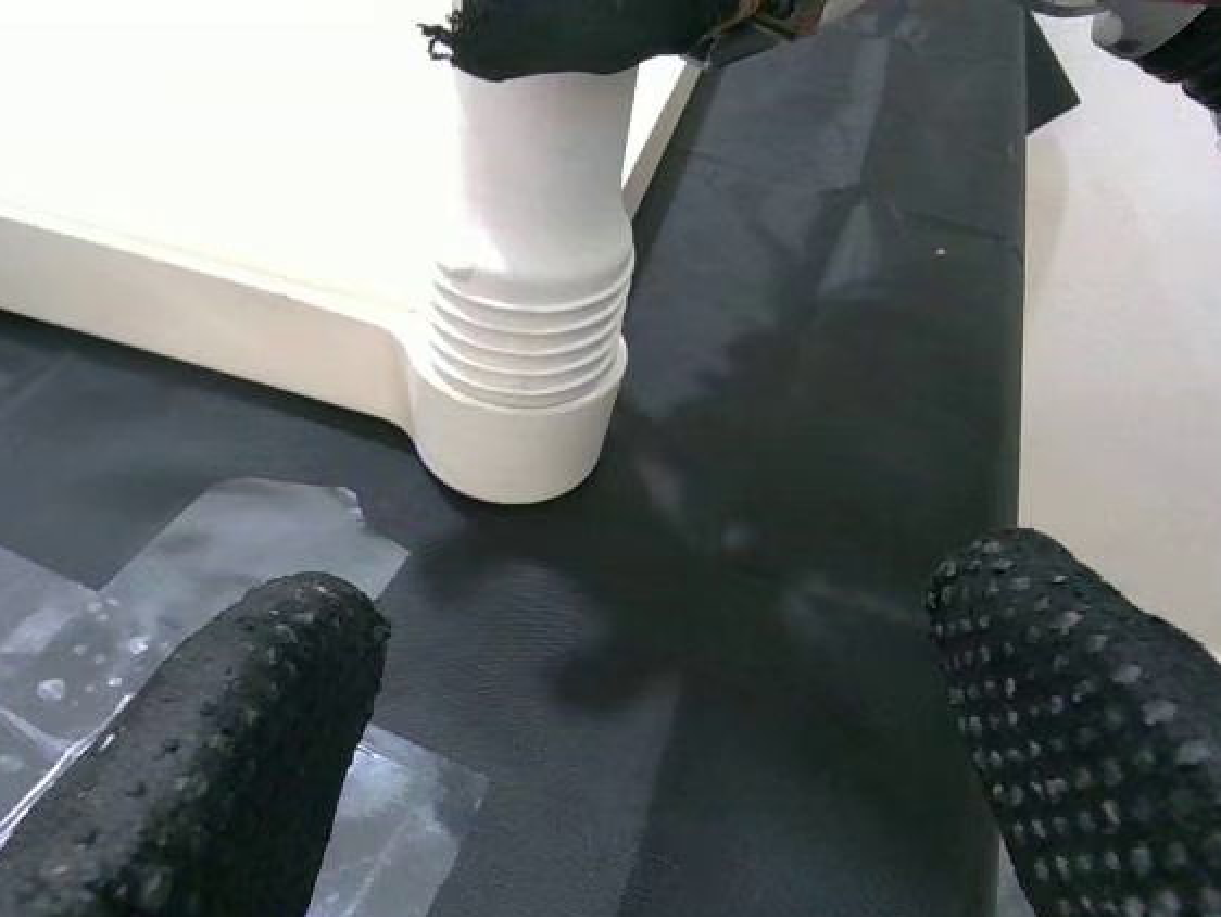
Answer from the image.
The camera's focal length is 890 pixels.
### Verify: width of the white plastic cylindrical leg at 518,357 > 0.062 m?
no

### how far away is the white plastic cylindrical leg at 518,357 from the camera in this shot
approximately 20.2 cm

